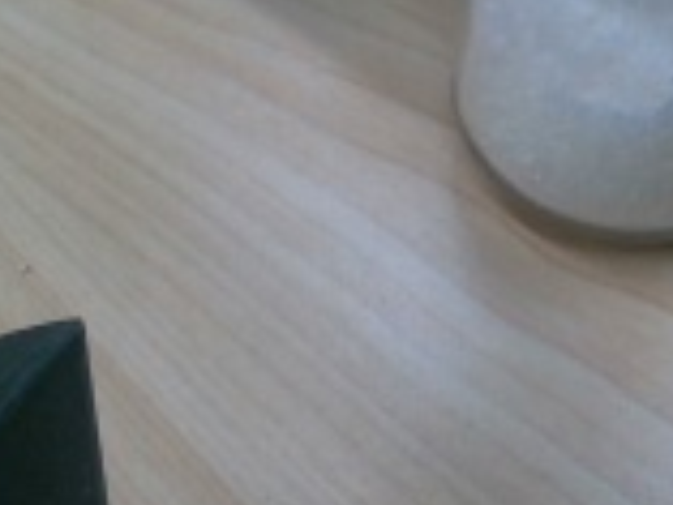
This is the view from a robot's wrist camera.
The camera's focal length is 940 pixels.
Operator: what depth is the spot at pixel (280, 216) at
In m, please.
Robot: 0.204 metres.
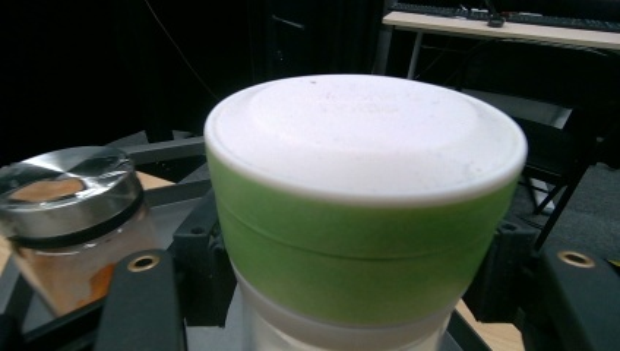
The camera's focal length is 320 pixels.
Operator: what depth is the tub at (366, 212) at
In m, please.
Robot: 0.048 metres.
